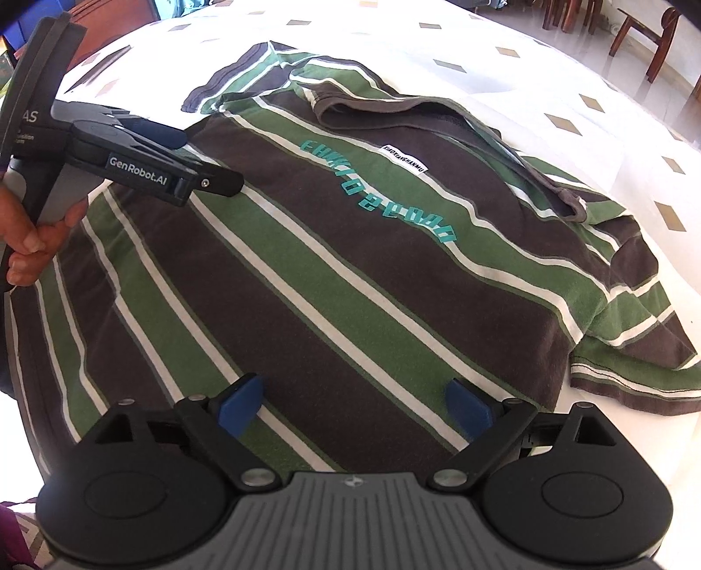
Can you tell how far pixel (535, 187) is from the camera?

7.6 inches

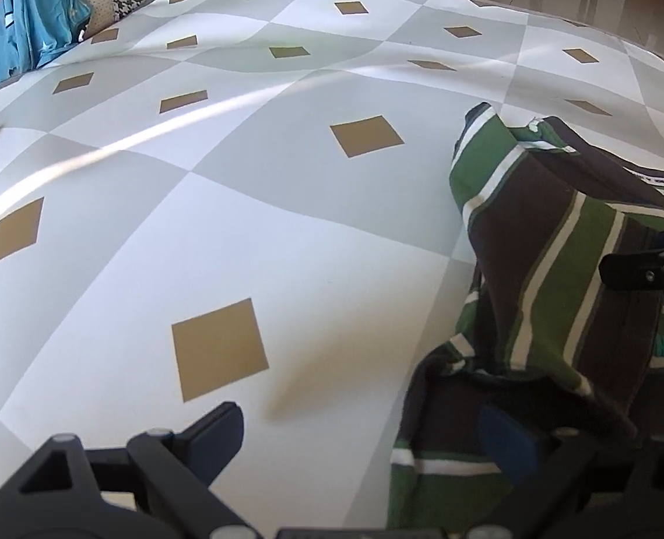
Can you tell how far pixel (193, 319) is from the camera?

8.1 inches

